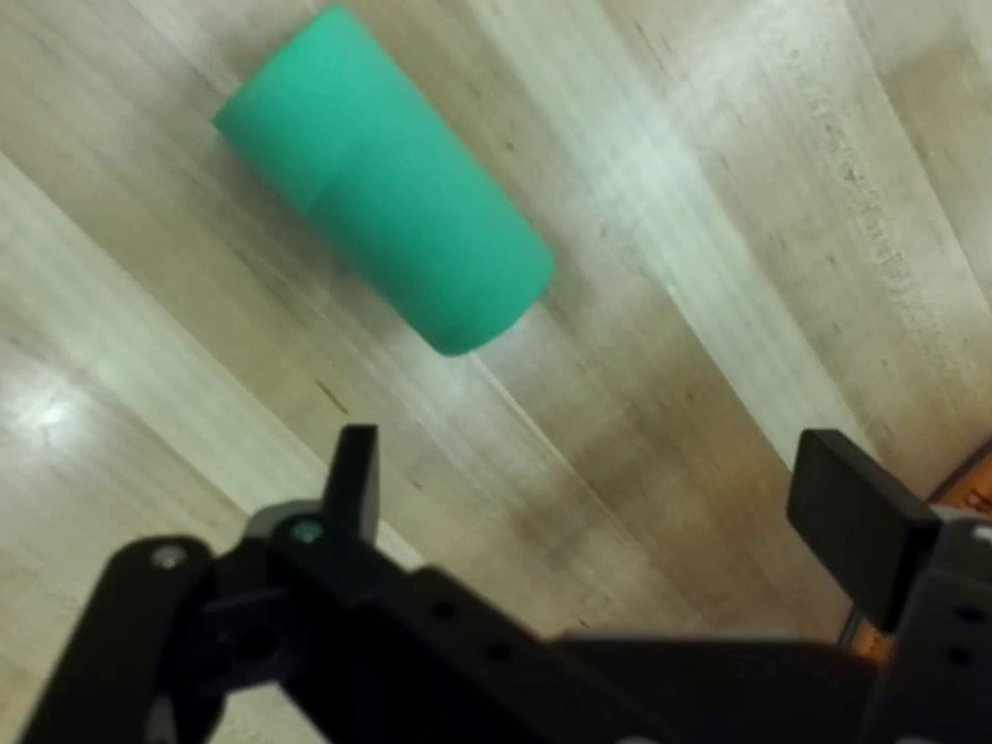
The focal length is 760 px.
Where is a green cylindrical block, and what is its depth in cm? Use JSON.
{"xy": [330, 122], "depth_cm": 15.0}
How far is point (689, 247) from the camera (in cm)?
21.2
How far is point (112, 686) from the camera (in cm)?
8.3
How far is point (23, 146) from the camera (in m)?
0.175
